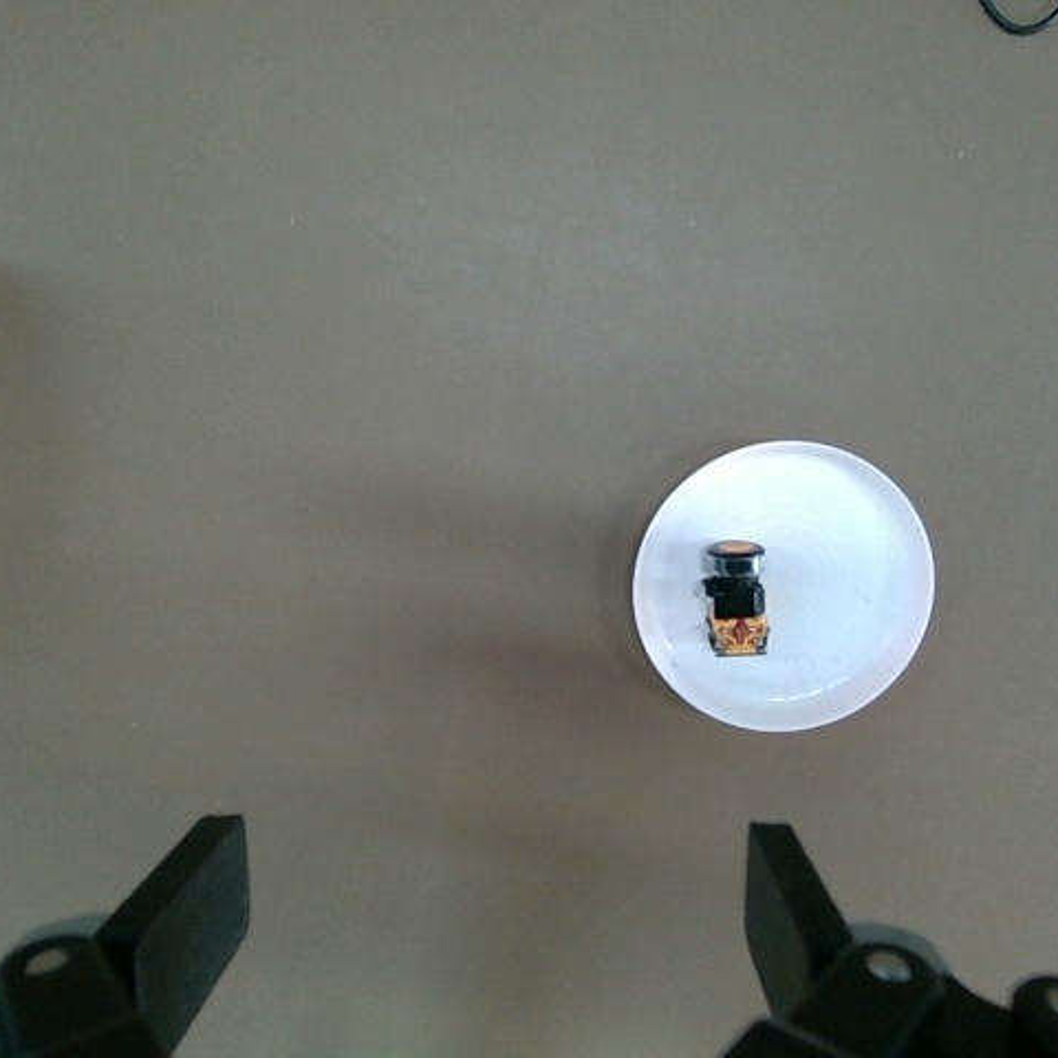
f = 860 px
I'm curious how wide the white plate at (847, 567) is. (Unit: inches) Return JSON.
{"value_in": 7.2}
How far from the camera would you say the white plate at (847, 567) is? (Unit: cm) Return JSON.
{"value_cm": 53.0}
